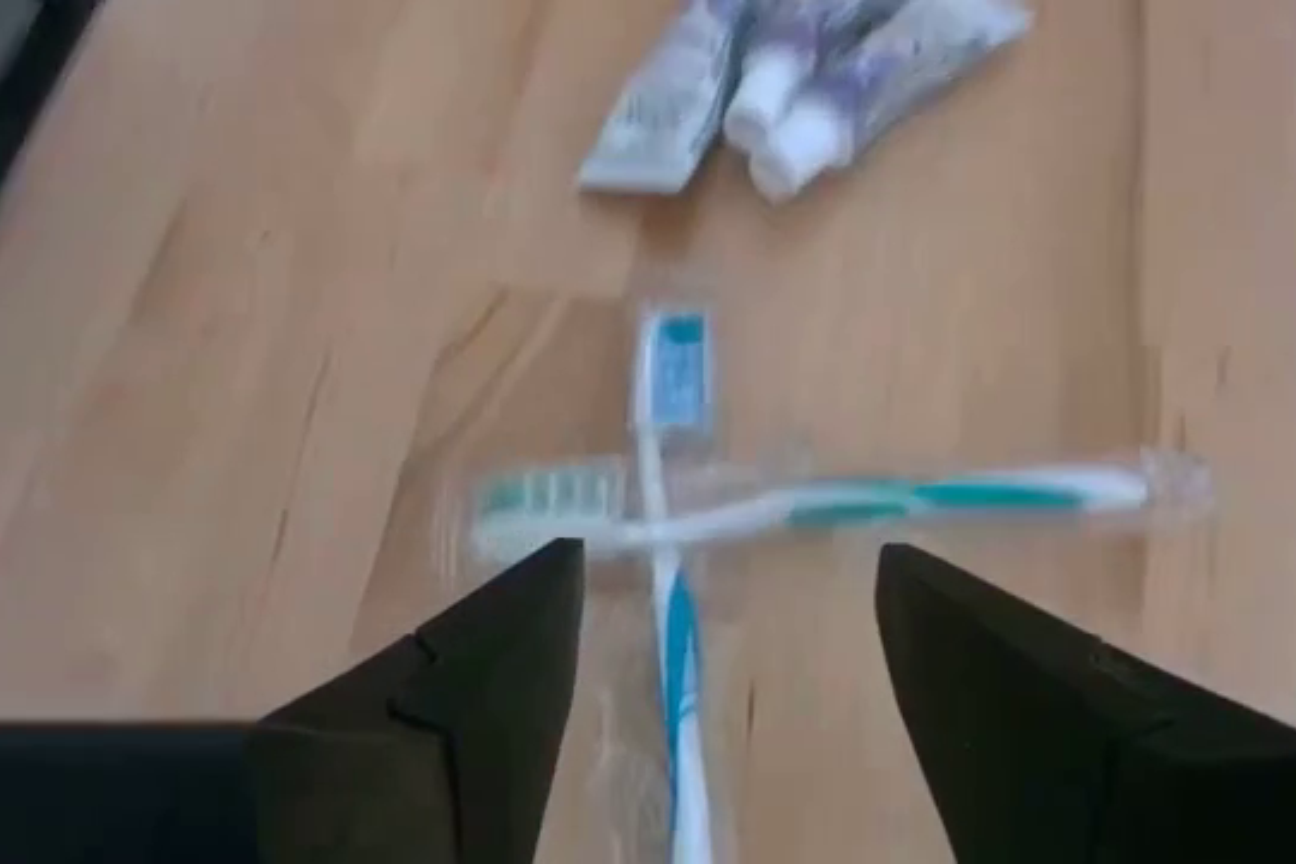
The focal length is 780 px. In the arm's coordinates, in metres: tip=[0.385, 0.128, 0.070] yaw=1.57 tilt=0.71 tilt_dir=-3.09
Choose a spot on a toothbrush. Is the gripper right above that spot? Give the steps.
Toothbrush: at (1088, 488)
Going straight down, the gripper lands at: (733, 630)
Error right in the image: about 0.086 m
Error up in the image: about 0.032 m
Image right, in the arm's axes = (cos(yaw), sin(yaw)) = (cos(1.57), sin(1.57)) = (0.001, 1.000)
Image up, in the arm's axes = (-sin(yaw), cos(yaw)) = (-1.000, 0.001)
Move = error right * image right + error up * image up = 0.086 * (0.001, 1.000) + 0.032 * (-1.000, 0.001) = (-0.032, 0.086) m
Goal = tip + move = (0.385, 0.128) + (-0.032, 0.086) = (0.353, 0.214) m
Length of the move = sqrt((-0.032)^2 + 0.086^2) = 0.092 m
Lined up (within 0.02 m)? 0.092 >= 0.02, so no
